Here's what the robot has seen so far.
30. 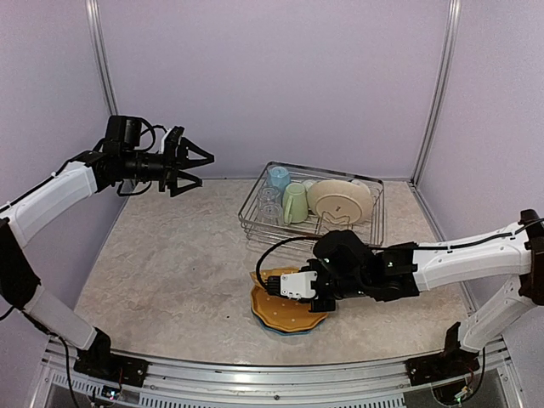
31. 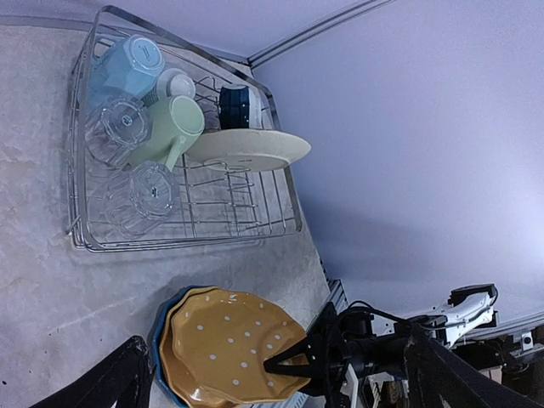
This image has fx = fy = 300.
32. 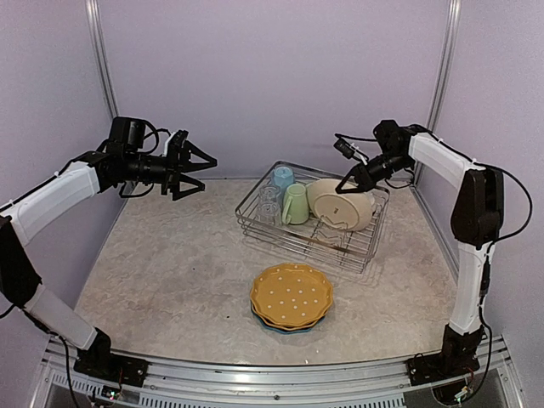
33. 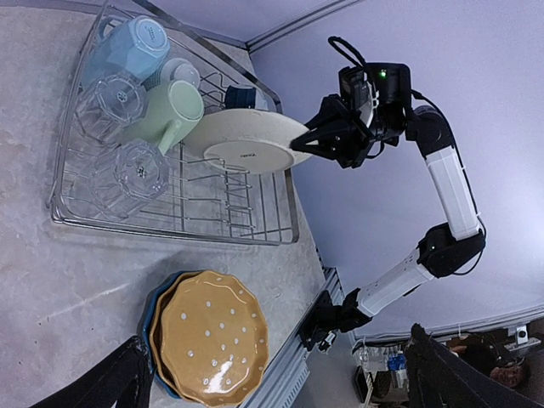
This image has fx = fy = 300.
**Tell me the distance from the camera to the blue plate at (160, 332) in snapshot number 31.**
34.3 cm

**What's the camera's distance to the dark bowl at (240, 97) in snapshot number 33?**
48.8 cm

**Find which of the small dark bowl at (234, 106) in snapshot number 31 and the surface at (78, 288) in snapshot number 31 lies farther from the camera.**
the small dark bowl at (234, 106) in snapshot number 31

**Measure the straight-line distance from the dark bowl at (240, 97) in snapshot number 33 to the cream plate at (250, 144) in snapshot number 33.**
15.0 cm

